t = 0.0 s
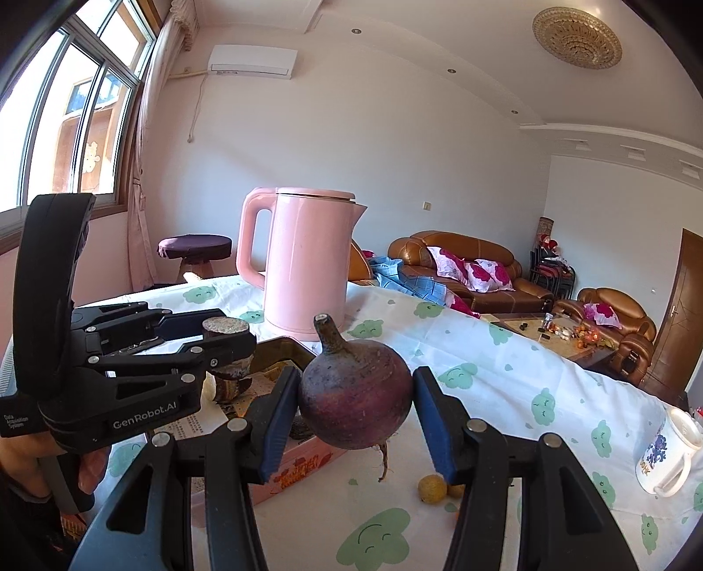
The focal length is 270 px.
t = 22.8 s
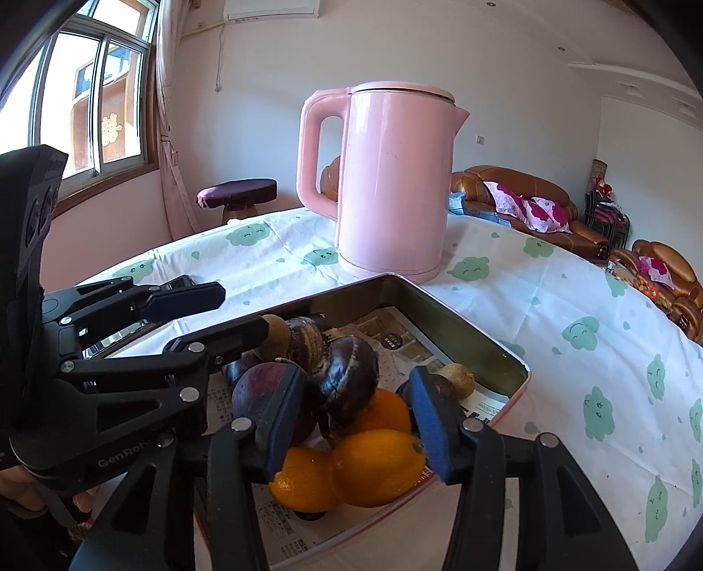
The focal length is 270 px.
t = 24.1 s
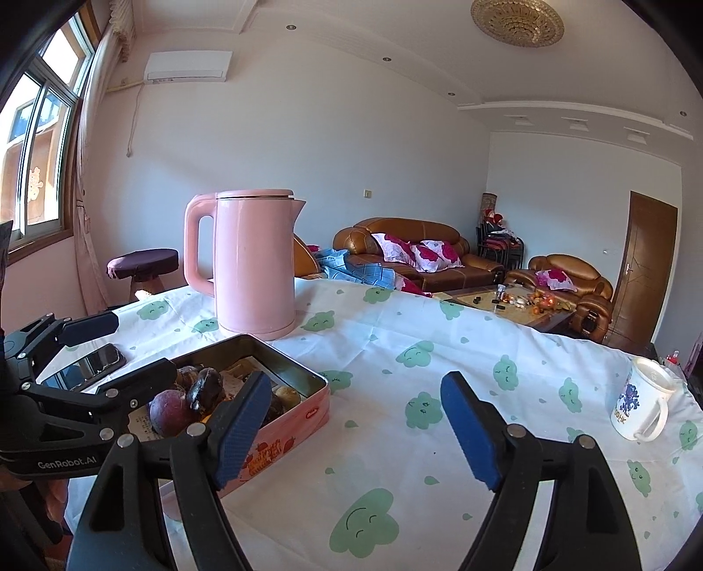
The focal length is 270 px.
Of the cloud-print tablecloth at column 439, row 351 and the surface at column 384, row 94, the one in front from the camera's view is the cloud-print tablecloth at column 439, row 351.
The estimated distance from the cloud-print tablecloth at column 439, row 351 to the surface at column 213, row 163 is 239.3 cm.
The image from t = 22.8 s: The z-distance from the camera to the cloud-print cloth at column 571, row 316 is 25.3 cm.
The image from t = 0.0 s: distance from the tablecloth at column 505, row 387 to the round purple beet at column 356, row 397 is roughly 34.1 cm
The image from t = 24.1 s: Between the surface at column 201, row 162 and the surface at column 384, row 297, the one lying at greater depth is the surface at column 201, row 162.
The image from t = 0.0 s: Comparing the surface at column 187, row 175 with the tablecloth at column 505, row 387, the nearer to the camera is the tablecloth at column 505, row 387.
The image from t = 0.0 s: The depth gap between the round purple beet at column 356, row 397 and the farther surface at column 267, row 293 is 32.7 cm.
